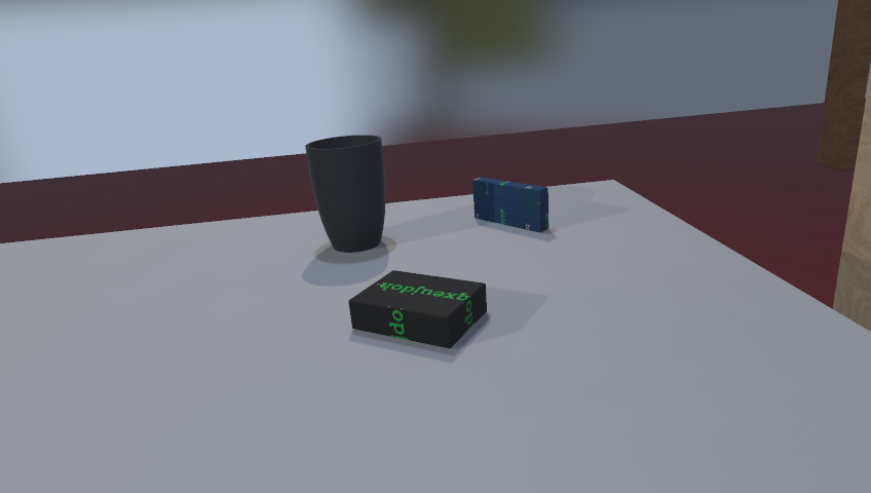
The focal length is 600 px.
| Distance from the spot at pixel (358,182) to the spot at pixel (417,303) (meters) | 0.153 m |
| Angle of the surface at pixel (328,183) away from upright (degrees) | 2 deg |
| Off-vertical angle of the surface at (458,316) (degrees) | 1 deg |
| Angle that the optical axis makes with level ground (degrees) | 20 deg |
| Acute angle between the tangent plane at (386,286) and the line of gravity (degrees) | 90 deg |
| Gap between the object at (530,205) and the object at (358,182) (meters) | 0.084 m |
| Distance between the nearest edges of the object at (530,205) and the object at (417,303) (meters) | 0.147 m |
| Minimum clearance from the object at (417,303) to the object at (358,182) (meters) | 0.094 m |
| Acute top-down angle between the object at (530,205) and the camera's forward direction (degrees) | 41 deg |
